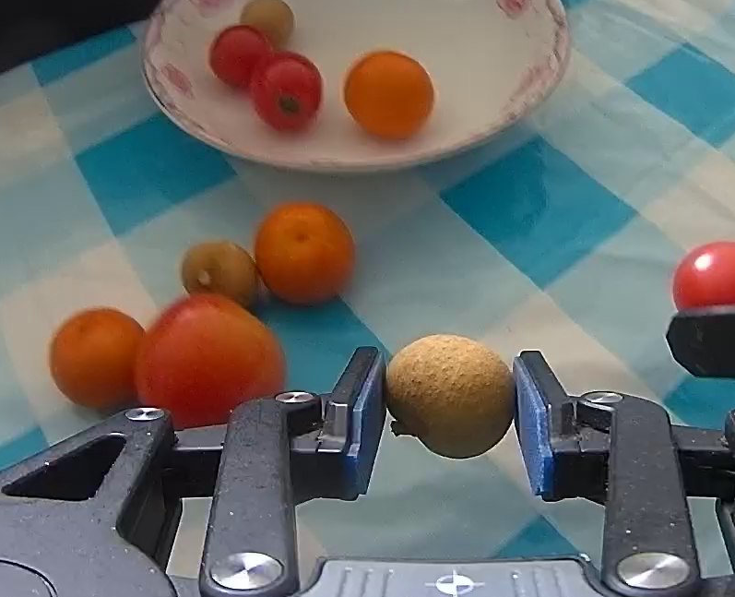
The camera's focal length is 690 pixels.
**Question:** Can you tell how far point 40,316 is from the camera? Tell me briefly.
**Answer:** Around 23.1 cm.

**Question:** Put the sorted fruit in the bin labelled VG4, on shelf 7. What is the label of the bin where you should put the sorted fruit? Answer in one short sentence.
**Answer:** The bin is labelled VG4.

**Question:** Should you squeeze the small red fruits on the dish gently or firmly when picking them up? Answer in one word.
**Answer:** Gently

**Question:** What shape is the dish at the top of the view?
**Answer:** Round and shallow

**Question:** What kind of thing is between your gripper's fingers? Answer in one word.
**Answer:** Fruit

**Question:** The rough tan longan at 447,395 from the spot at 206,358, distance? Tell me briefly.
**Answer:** Around 7.3 cm.

